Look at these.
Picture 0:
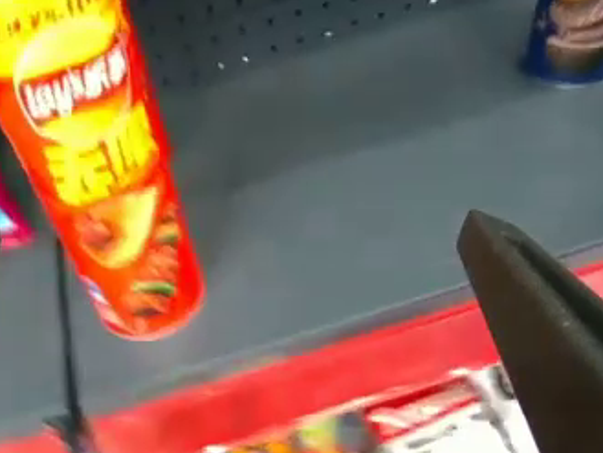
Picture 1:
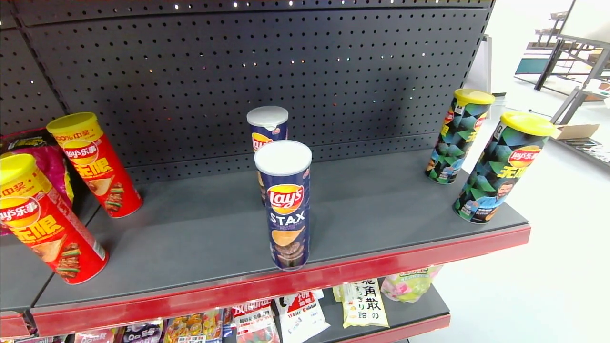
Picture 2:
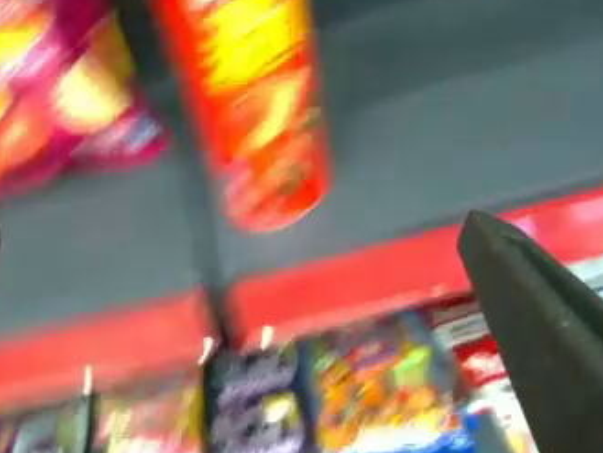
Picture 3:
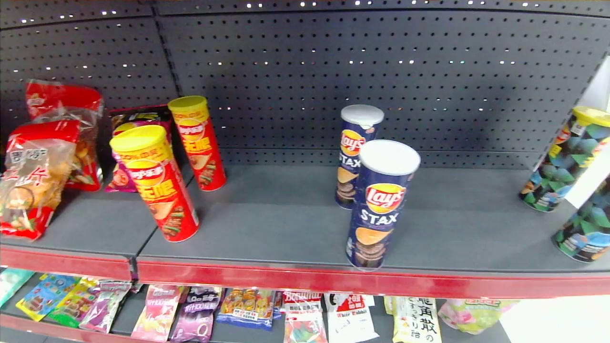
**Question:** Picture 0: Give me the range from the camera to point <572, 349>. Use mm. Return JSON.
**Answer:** {"value_mm": 98}

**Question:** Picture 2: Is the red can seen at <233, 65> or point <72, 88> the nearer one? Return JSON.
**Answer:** {"value": "red can seen at <233, 65>"}

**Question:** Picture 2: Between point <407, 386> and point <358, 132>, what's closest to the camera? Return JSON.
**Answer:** {"value": "point <358, 132>"}

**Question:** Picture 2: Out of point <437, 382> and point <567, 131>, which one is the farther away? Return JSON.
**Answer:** {"value": "point <437, 382>"}

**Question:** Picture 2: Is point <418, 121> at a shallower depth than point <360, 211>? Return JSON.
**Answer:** {"value": false}

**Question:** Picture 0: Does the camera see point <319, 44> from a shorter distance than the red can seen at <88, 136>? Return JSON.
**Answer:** {"value": false}

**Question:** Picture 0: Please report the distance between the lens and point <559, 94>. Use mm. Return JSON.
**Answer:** {"value_mm": 447}

